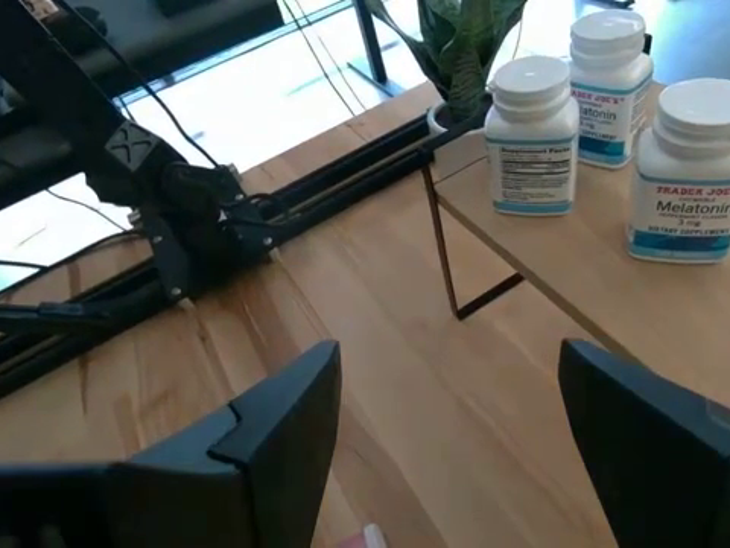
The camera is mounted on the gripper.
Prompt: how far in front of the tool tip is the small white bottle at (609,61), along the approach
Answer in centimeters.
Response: I'd say 19.9 cm.

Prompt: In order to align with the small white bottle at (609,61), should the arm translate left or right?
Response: Right, as far as I can tell.

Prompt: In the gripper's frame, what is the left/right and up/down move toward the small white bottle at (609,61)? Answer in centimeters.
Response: You'd move 9.7 cm to the right and 7.1 cm up.

